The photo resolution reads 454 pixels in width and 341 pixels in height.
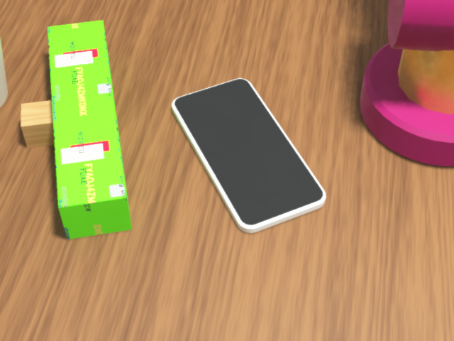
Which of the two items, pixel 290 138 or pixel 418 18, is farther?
pixel 290 138

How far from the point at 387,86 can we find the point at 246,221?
16.2 cm

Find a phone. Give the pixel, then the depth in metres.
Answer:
[247,155], 0.595 metres

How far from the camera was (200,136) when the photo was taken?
0.608m

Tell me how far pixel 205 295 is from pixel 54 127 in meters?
0.171

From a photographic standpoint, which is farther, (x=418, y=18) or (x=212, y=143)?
(x=212, y=143)

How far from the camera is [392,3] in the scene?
565 millimetres

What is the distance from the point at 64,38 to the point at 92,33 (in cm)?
2.4

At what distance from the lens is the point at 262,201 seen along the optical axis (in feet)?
1.858

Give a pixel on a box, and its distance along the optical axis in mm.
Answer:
[86,133], 568 mm

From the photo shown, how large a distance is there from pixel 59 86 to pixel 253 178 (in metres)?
0.169

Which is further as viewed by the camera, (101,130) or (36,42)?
(36,42)

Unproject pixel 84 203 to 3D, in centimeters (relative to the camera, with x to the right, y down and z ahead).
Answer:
(-9.8, 2.3, 52.6)

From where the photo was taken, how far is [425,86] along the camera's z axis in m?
0.577

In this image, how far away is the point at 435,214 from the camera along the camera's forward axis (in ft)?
1.864

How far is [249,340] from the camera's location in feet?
1.648

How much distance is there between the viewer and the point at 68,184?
0.536 metres

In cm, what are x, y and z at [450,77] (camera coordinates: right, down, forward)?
(16.4, -6.8, 56.0)

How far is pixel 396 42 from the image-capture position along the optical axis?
20.87 inches
